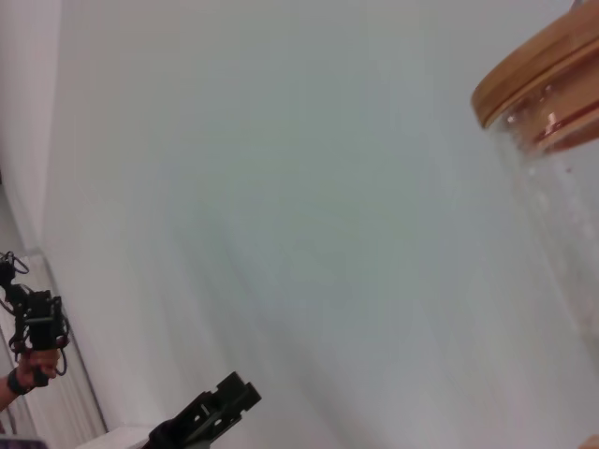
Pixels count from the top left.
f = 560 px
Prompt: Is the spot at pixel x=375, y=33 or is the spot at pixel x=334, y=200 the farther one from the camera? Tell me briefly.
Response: The spot at pixel x=334, y=200, it's more distant.

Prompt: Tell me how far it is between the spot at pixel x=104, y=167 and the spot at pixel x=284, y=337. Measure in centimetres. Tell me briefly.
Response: Somewhere around 71.2 cm.

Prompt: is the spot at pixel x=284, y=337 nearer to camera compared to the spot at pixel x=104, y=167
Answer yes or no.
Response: Yes

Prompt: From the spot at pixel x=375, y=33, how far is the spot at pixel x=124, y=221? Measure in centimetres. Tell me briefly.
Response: Best guess: 94.0 cm.

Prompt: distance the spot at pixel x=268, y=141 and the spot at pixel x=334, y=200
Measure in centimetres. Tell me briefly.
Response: Estimated: 14.1 cm.

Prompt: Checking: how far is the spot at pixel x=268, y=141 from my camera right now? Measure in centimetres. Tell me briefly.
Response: 74.7 cm.

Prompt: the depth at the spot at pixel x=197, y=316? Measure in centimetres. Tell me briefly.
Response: Its depth is about 113.5 cm.

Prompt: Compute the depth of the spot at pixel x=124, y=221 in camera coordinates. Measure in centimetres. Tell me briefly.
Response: Looks like 132.7 cm.

